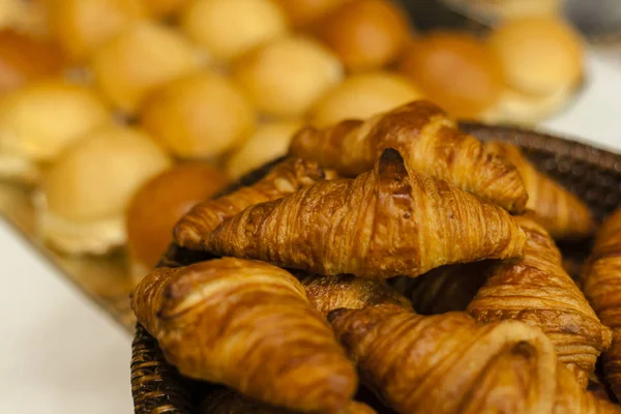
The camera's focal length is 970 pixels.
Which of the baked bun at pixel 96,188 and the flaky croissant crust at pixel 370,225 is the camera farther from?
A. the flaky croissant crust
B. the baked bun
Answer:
B.
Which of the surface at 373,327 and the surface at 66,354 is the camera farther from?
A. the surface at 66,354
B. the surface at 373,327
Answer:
A.
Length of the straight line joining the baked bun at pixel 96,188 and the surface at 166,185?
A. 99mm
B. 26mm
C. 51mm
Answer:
C.
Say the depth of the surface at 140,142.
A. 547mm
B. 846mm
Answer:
A.
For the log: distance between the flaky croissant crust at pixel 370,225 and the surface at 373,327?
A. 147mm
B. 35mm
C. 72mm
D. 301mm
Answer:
B.
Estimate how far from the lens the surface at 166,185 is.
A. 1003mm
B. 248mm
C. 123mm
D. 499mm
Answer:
D.
